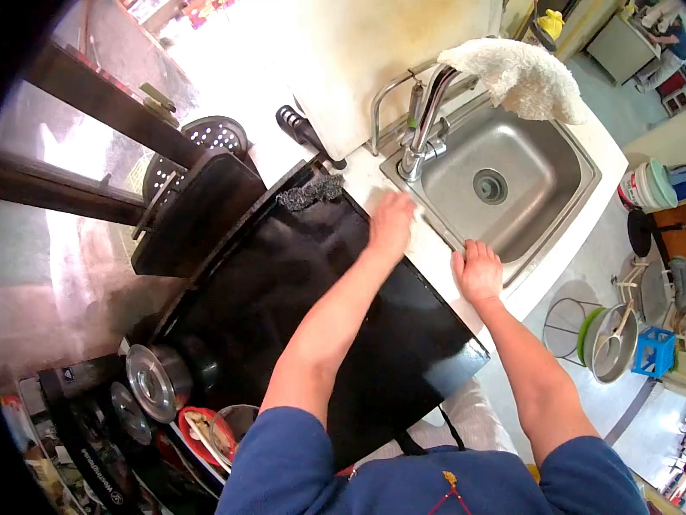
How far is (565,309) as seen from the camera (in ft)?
3.67

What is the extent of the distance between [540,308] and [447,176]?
991 mm

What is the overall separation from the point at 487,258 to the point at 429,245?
4.66 inches

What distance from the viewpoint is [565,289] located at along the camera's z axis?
43.34 inches

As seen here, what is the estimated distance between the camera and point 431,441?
42.1cm

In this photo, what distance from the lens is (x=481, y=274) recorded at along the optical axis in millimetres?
436

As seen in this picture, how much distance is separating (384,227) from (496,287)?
24.3 cm

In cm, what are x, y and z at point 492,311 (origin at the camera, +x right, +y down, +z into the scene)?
(25.3, 9.2, 39.3)

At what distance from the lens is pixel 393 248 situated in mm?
435

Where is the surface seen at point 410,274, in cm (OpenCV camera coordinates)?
(13.0, 3.2, 50.0)

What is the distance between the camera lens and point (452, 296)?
0.48m

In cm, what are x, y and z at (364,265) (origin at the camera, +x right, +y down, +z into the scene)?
(3.3, 1.3, 40.5)

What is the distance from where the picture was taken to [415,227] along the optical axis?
1.635 ft

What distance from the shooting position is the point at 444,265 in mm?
484

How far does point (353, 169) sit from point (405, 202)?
0.480ft

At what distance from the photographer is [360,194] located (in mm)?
521
